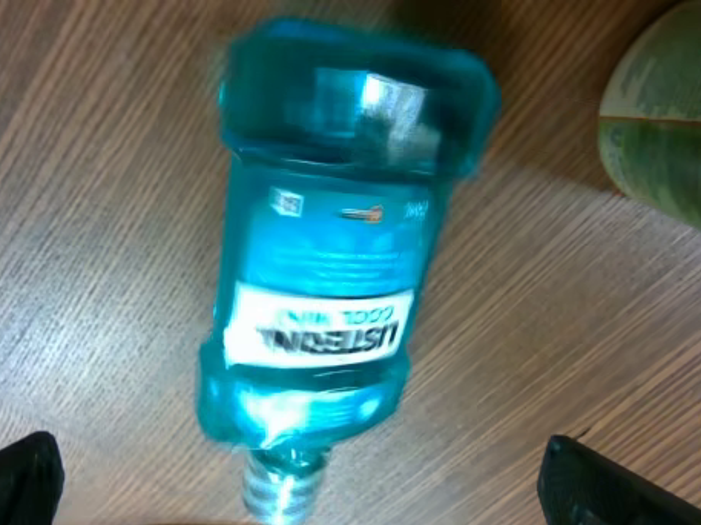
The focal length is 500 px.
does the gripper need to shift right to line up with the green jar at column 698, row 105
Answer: Yes.
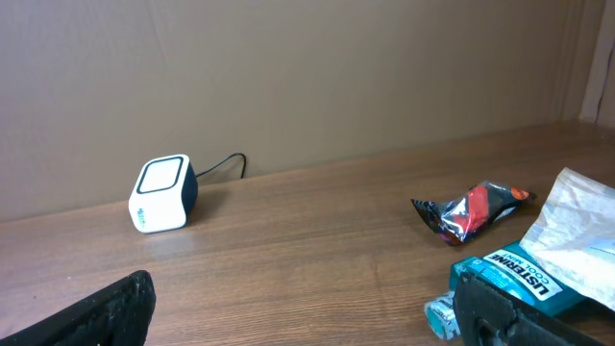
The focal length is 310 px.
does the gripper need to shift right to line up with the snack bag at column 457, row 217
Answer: Yes.
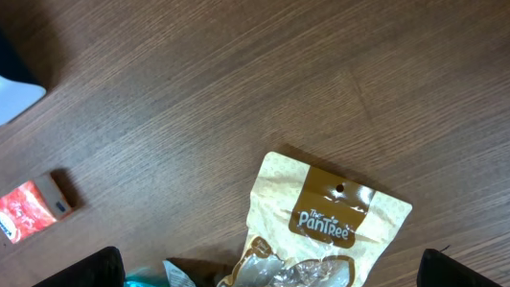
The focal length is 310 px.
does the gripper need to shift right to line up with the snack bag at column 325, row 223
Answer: Yes.
